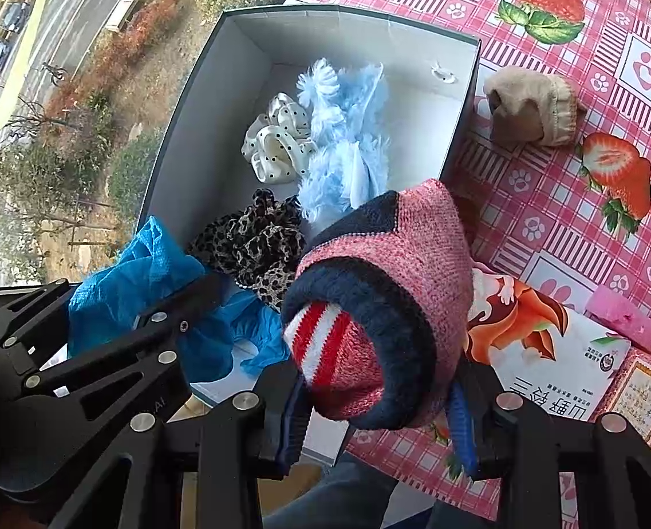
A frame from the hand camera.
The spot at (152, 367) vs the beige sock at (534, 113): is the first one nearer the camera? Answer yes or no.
Yes
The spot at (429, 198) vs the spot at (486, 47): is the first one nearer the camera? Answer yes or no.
Yes
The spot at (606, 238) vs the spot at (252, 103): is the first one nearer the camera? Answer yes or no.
Yes
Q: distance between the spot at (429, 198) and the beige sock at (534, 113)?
177 millimetres
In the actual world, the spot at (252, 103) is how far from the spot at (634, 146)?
356 millimetres
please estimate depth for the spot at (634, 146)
202 millimetres
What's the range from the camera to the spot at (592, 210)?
220 millimetres
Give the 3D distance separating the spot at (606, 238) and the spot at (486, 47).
196 millimetres
